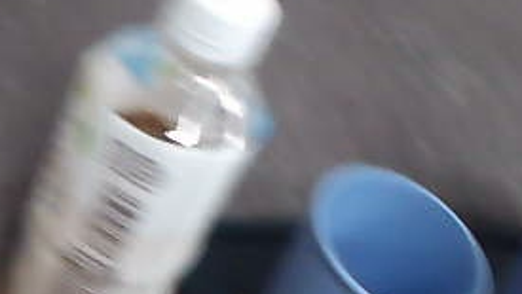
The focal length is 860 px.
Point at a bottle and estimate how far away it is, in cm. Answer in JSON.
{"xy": [164, 116], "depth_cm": 26.4}
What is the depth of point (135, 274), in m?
0.299
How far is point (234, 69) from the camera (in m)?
0.267
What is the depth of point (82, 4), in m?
0.577
